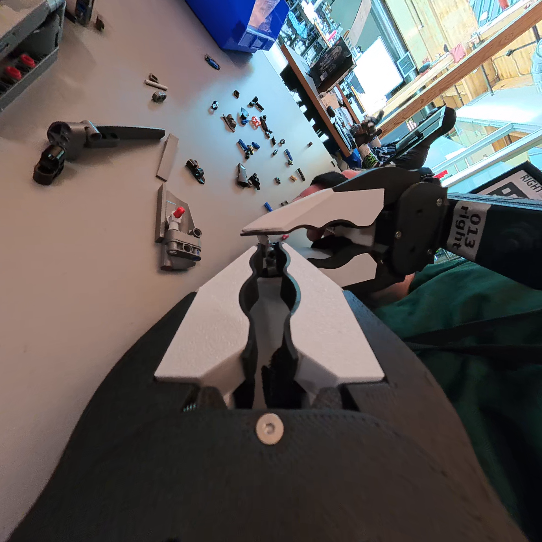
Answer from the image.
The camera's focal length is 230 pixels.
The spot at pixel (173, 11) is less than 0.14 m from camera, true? No.
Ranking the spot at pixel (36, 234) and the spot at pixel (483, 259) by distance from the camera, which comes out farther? The spot at pixel (483, 259).
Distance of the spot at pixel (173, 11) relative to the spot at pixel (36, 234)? 0.399 m.
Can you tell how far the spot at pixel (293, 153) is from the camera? 0.440 m.
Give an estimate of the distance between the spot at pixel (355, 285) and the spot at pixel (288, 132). 0.411 m.
